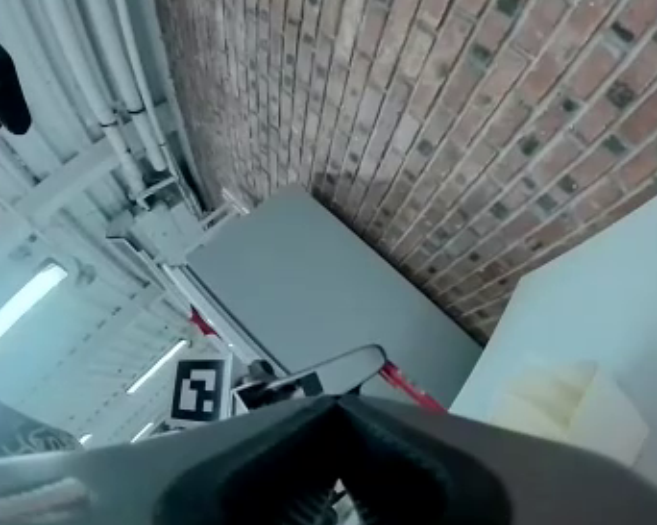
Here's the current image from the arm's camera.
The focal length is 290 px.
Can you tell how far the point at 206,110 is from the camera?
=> 1.319 m
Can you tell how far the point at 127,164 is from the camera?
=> 1.491 m
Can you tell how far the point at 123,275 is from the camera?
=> 2.787 m
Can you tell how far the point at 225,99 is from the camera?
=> 1.110 m
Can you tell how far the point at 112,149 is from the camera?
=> 1.584 m
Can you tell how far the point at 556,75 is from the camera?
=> 0.348 m
